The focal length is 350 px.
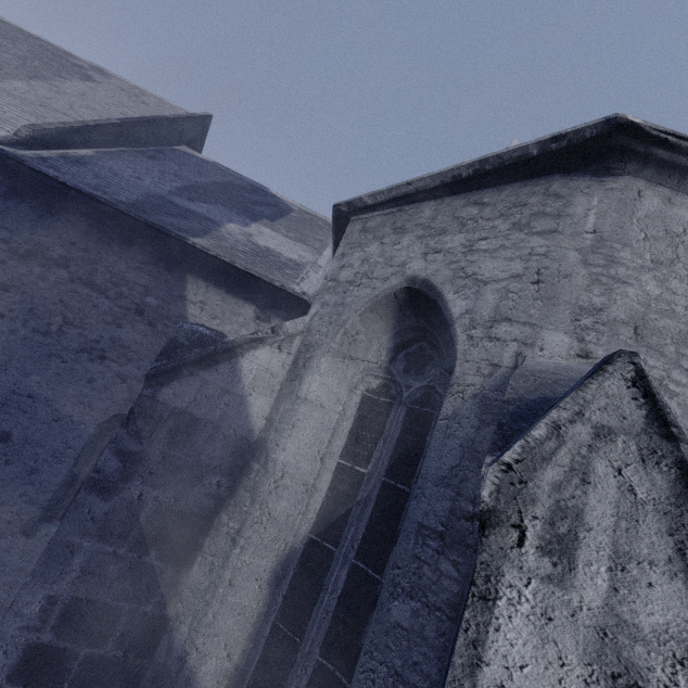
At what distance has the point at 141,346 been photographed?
624cm

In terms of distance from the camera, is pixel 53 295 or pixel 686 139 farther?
pixel 53 295

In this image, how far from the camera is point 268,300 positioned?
6.92 m

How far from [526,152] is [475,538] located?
2.95m

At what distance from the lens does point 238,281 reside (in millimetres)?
6894

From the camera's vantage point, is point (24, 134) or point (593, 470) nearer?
point (593, 470)

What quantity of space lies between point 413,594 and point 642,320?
7.21ft

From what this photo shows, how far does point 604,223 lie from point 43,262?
8.26 m

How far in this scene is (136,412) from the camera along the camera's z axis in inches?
118

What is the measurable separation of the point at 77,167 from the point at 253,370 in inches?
277

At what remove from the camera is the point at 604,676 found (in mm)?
788

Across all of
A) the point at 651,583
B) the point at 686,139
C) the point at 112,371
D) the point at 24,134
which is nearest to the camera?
the point at 651,583

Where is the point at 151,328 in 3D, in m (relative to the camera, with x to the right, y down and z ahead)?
(-3.53, -0.29, 6.36)

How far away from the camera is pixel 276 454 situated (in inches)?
121

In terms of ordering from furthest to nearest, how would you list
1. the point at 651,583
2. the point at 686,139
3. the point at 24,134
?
the point at 24,134 → the point at 686,139 → the point at 651,583

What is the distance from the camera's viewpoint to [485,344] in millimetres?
2429

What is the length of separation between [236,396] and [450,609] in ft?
7.83

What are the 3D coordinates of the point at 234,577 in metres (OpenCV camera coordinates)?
(-0.87, 1.86, 2.75)

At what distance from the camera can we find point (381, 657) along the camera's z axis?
1.86 metres

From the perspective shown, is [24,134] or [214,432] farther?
[24,134]

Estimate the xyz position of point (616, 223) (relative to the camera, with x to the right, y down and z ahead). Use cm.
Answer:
(195, -87, 250)

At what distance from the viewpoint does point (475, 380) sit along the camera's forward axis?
2.34 meters

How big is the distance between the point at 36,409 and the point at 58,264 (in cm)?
261
